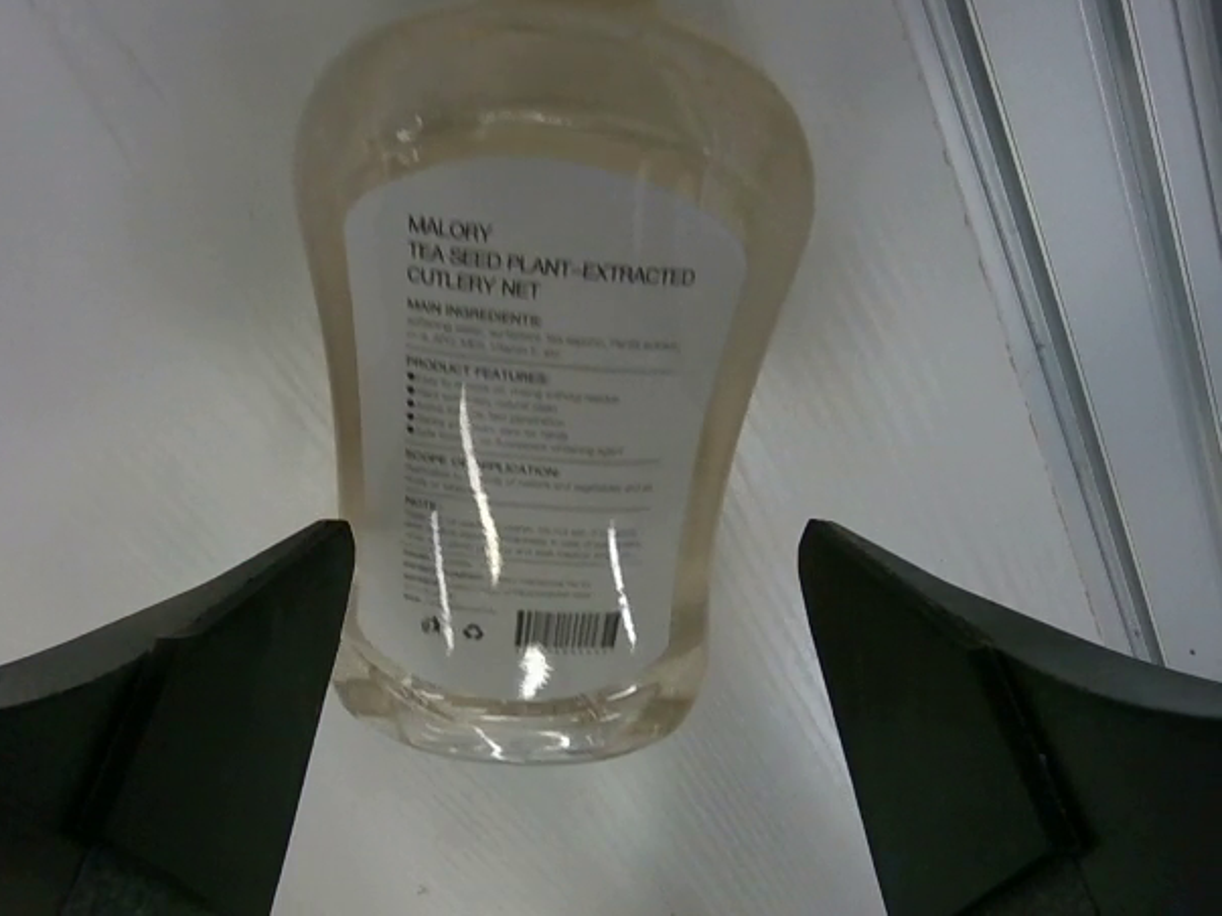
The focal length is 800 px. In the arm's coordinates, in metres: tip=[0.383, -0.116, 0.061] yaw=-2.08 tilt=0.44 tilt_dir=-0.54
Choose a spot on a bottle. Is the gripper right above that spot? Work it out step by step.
Bottle: at (554, 187)
Spot straight below the gripper: (572, 526)
Error right in the image: about -0.002 m
Error up in the image: about 0.064 m
Image right, in the arm's axes = (cos(yaw), sin(yaw)) = (cos(-2.08), sin(-2.08)) = (-0.487, -0.873)
Image up, in the arm's axes = (-sin(yaw), cos(yaw)) = (0.873, -0.487)
Move = error right * image right + error up * image up = -0.002 * (-0.487, -0.873) + 0.064 * (0.873, -0.487) = (0.057, -0.029) m
Target = tip + move = (0.383, -0.116) + (0.057, -0.029) = (0.440, -0.145) m
Length of the move = sqrt(0.057^2 + (-0.029)^2) = 0.064 m
Lined up (within 0.02 m)? 0.064 >= 0.02, so no
